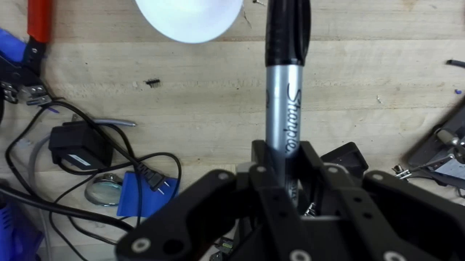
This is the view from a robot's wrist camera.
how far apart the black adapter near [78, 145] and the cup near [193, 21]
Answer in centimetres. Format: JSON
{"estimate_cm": 19.2}
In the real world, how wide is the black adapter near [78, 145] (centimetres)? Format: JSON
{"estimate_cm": 7.4}
